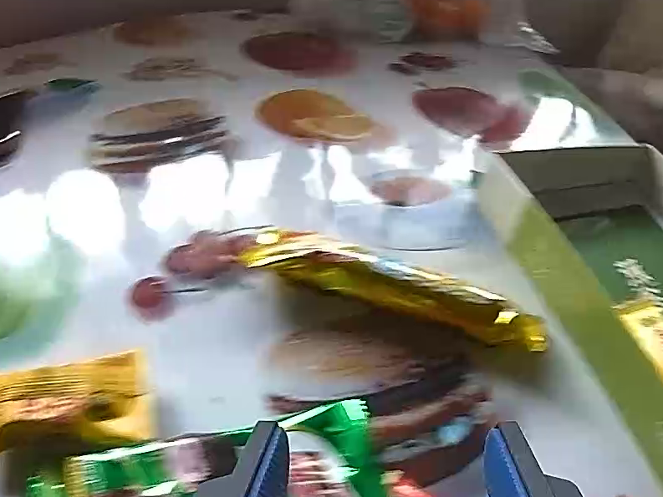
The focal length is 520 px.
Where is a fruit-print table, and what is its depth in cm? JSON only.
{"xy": [68, 213], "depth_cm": 23.7}
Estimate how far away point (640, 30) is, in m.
0.590
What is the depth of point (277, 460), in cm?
10.9
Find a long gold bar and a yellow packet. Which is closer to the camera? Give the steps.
Long gold bar: pixel (394, 287), depth: about 21.8 cm
Yellow packet: pixel (63, 400), depth: about 15.9 cm
Depths: 15.9 < 21.8
Closer: yellow packet
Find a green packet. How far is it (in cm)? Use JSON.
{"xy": [336, 489], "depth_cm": 16.9}
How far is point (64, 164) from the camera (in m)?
0.260
